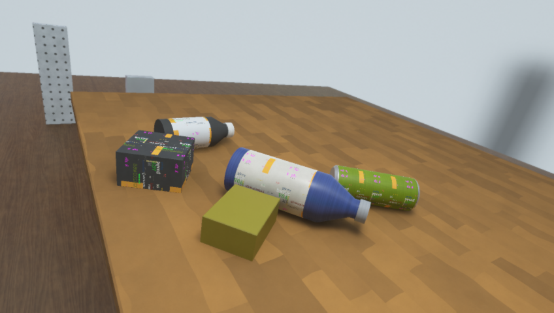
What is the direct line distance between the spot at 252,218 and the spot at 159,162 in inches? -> Approx. 6.2in
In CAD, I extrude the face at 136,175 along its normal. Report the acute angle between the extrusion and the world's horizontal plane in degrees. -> Approx. 0°
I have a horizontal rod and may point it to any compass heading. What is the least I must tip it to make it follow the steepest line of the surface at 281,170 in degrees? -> Approx. 28°
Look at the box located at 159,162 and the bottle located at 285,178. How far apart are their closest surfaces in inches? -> Approx. 2.3in
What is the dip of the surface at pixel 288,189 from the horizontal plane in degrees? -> Approx. 66°
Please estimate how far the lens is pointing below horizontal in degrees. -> Approx. 24°
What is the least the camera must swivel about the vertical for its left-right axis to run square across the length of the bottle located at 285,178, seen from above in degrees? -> Approx. 74°
